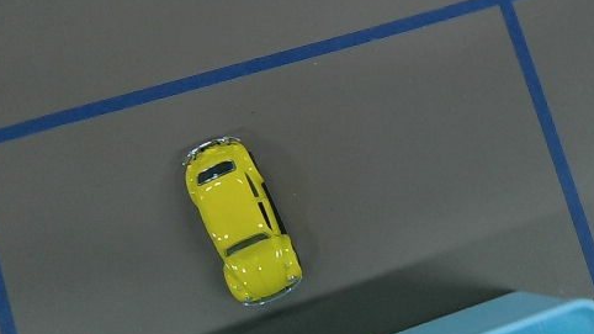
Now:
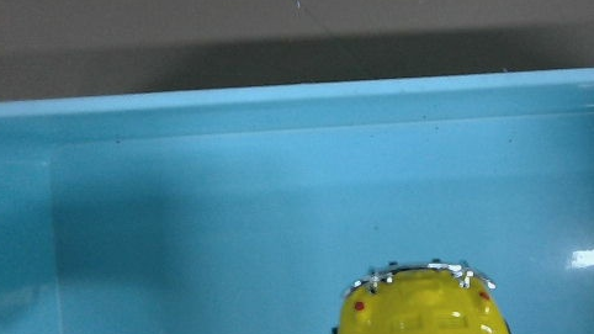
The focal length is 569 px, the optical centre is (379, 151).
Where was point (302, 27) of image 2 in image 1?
[253, 310]
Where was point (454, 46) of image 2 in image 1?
[356, 294]
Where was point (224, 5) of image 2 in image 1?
[199, 309]
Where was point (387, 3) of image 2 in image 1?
[305, 278]
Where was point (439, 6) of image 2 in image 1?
[340, 270]
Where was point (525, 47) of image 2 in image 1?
[404, 281]
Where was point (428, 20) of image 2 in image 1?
[335, 281]
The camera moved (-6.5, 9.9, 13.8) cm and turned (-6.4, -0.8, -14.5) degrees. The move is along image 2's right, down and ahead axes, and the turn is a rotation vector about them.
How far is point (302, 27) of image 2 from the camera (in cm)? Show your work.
Match in image 1: (253, 310)
Lens distortion: small
With the camera's turn undone = (253, 310) rotated by (6.4, 0.8, 14.5) degrees = (237, 209)
Disparity in y = 209 - 27 = 182 px
Pixels from centre = 209 - 151 = 58 px
Depth = (focal length × move down - pixels from centre × move ahead) / disparity = (569 × 9.9 - 58 × 13.8) / 182 = (5633.1 - 800.4) / 182 = 4832.7 / 182 = 26.6 cm
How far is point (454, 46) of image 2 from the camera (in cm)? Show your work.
Match in image 1: (356, 294)
Lens distortion: small
With the camera's turn undone = (356, 294) rotated by (6.4, 0.8, 14.5) degrees = (338, 220)
Disparity in y = 220 - 46 = 174 px
Pixels from centre = 220 - 151 = 69 px
Depth = (focal length × move down - pixels from centre × move ahead) / disparity = (569 × 9.9 - 69 × 13.8) / 174 = (5633.1 - 952.2) / 174 = 4680.9 / 174 = 26.9 cm
